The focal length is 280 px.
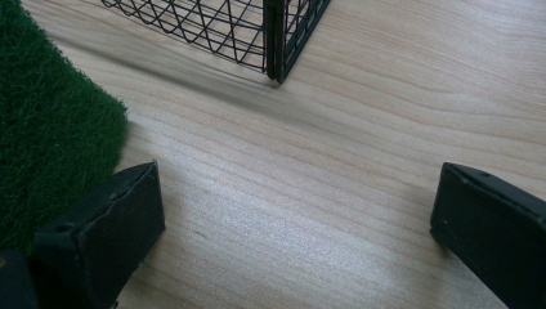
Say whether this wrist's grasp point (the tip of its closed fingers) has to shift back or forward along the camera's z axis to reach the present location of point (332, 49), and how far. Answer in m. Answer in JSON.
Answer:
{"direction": "forward", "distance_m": 0.020}

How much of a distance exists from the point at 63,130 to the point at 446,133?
133mm

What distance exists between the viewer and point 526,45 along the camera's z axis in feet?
0.437

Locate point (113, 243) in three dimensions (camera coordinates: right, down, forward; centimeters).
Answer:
(-3.5, 2.0, 6.2)

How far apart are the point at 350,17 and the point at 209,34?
7.2cm

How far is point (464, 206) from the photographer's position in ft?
0.235

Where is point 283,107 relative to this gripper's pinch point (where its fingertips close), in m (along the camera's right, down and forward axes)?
(-0.004, -0.026, 0.005)

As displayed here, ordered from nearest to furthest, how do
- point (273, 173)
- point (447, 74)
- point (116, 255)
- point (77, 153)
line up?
point (116, 255), point (77, 153), point (273, 173), point (447, 74)

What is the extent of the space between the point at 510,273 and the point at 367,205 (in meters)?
0.043

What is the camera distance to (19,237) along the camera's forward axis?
0.070 m

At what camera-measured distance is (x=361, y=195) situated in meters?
0.100

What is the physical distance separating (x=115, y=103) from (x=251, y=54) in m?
0.063

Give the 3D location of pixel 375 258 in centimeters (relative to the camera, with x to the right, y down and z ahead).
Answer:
(3.4, 3.4, 9.1)

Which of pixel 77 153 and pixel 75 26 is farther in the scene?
pixel 75 26

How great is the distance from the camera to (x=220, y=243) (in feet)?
0.307

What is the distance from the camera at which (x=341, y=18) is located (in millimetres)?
143

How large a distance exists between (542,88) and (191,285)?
0.535 ft

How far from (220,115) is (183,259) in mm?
57

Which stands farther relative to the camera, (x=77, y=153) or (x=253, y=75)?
(x=253, y=75)

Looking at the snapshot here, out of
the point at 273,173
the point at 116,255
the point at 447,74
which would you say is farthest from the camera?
the point at 447,74

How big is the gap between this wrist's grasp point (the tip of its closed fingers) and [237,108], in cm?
3.5

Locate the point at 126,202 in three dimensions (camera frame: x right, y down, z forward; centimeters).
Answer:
(-3.5, 1.2, 6.6)

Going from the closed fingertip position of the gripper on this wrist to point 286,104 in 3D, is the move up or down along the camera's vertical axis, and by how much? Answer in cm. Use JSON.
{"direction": "up", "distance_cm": 2.7}

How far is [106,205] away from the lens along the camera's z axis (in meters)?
0.061

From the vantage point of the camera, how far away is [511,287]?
0.062 meters

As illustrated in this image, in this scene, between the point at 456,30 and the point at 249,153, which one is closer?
the point at 249,153

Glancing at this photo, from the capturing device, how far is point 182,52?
0.435ft
